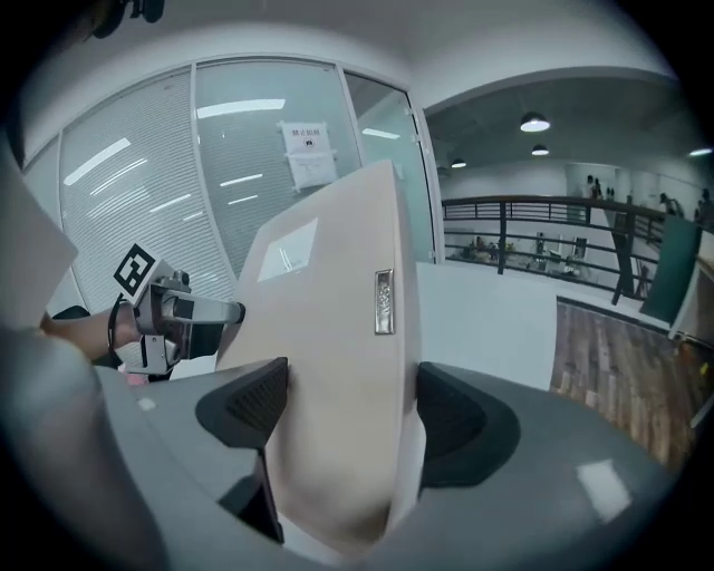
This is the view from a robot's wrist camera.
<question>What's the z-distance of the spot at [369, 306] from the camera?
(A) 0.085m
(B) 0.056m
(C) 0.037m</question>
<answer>A</answer>
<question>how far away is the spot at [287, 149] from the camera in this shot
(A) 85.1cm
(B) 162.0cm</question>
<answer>A</answer>
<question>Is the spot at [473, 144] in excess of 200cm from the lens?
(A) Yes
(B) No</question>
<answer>A</answer>
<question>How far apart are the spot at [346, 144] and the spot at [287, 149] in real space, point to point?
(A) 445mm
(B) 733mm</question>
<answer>A</answer>
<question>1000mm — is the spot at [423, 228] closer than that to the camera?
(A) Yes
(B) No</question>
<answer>B</answer>
